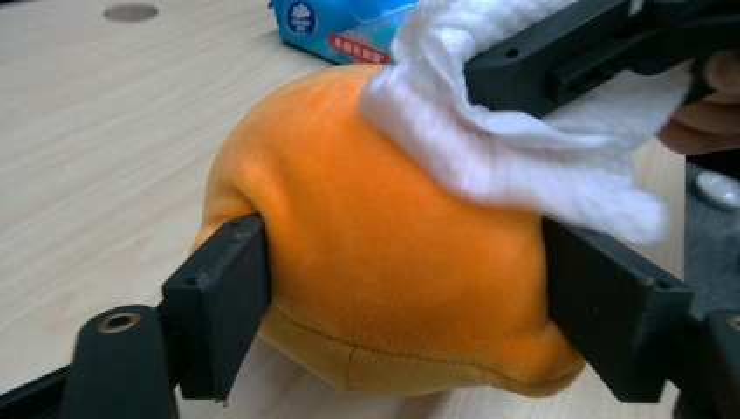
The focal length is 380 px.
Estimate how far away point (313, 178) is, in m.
0.083
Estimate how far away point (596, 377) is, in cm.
17.2
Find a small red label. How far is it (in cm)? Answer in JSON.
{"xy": [346, 46], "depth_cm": 32.3}
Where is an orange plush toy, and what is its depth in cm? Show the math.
Location: (407, 315)
Edge pixels: (237, 126), (532, 395)
Apparent size = √((532 - 237)² + (395 - 126)²) = 399 px
Physical size ≈ 9.7 cm
Depth = focal length · physical size / apparent size = 380 · 9.7 / 399 = 9.2 cm
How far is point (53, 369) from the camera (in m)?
0.151
